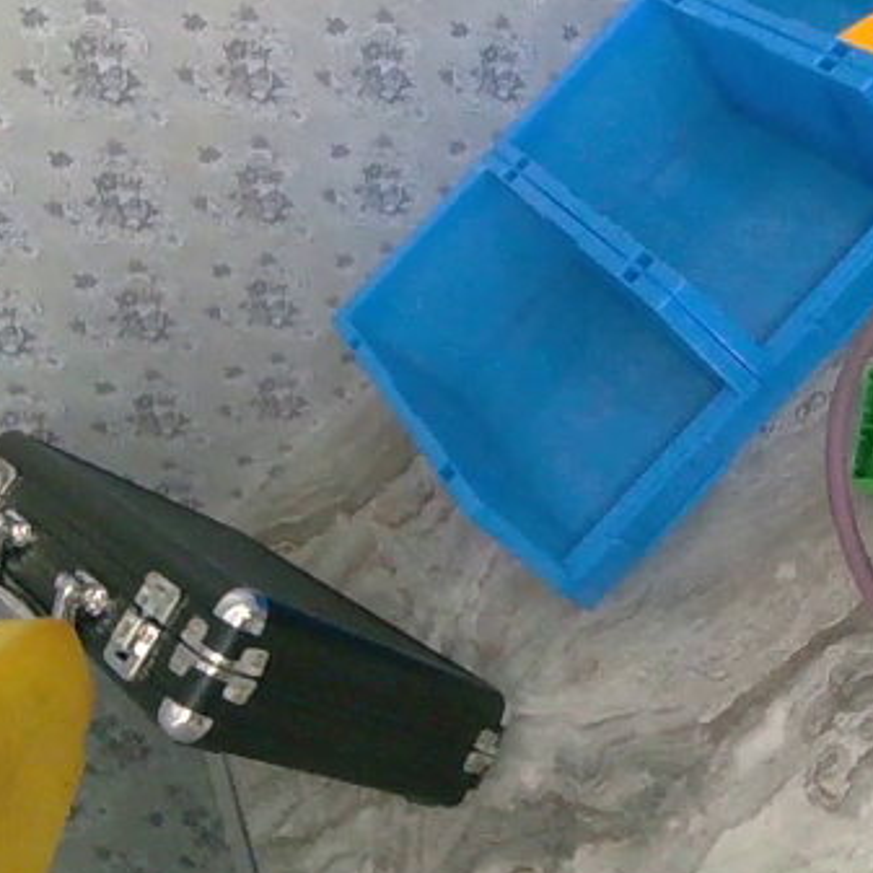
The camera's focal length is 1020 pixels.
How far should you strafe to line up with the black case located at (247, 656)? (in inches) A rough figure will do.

6 inches to the left

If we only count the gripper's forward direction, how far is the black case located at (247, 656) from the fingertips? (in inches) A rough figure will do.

10 inches

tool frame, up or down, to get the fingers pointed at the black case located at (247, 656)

down

